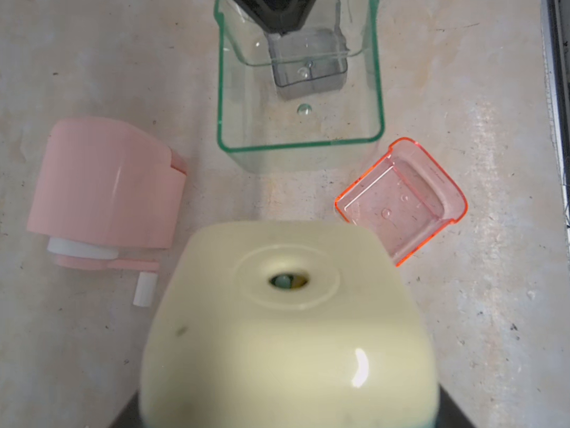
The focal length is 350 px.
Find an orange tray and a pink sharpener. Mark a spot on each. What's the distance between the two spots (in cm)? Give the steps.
Orange tray: pixel (403, 199), depth ≈ 22.8 cm
Pink sharpener: pixel (108, 186), depth ≈ 17.8 cm
Gap in the image plane ≈ 16.6 cm
Depth gap = 22.8 - 17.8 = 5.0 cm
Total distance = sqrt(gap in the image plane^2 + depth gap^2) = sqrt(16.6^2 + 5.0^2) = 17.3 cm
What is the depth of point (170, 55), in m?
0.278
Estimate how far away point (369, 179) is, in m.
0.234
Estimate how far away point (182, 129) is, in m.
0.262
